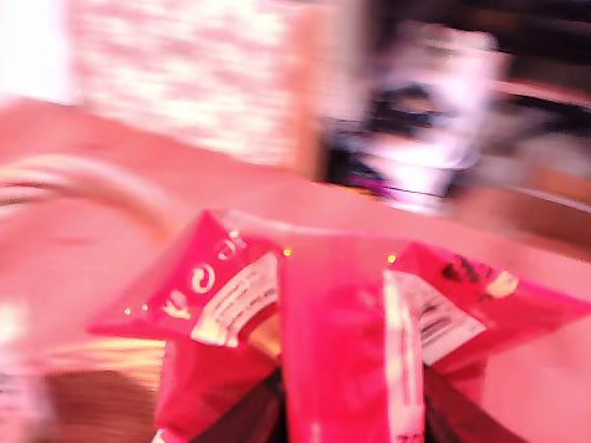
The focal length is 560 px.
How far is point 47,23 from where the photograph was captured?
2.375ft

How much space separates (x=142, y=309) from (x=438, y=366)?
66mm

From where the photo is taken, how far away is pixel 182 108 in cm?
69.9

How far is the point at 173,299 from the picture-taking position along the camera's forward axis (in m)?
0.121

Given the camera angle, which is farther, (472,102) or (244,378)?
(472,102)

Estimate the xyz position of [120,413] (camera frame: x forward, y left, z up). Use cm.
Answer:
(29.3, 9.0, -9.9)

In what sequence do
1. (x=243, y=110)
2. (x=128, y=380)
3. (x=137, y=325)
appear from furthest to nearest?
(x=243, y=110), (x=128, y=380), (x=137, y=325)

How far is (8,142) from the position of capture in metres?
0.670

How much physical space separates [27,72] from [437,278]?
0.727 metres

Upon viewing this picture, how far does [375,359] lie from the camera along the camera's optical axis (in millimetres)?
99

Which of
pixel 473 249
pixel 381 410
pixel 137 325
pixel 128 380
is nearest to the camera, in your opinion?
pixel 381 410

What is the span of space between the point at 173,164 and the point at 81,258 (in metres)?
0.168

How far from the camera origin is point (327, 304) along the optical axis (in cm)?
10.4

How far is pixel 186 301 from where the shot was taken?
12.1 centimetres

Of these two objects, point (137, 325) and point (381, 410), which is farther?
point (137, 325)

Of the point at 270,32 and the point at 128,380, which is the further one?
the point at 270,32

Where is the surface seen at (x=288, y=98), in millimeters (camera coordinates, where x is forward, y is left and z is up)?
(632, 8, 135)

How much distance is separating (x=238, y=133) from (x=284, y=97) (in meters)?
0.078

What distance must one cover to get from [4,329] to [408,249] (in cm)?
42.2

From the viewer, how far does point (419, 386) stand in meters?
0.101

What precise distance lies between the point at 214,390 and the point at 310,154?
0.534 meters

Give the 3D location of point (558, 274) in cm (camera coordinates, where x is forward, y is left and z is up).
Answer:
(50.0, -24.0, -4.8)

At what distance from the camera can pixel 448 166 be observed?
53.61 inches
